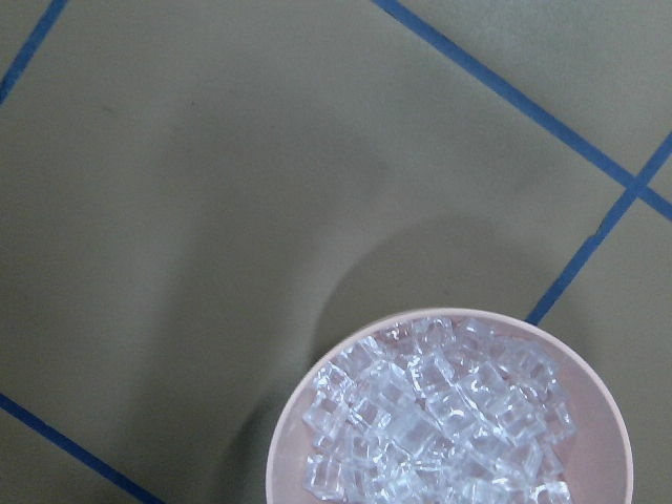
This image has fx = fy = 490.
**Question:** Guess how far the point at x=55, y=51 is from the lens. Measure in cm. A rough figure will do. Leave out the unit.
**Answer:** 34

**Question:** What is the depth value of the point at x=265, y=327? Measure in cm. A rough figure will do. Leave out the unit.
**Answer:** 36

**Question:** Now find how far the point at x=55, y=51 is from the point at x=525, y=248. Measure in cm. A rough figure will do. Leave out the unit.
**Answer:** 36

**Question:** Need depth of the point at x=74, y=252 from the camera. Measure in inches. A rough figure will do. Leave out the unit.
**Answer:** 14

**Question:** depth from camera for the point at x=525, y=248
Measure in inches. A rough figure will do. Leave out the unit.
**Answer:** 14

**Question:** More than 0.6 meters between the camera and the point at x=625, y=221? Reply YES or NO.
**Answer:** NO

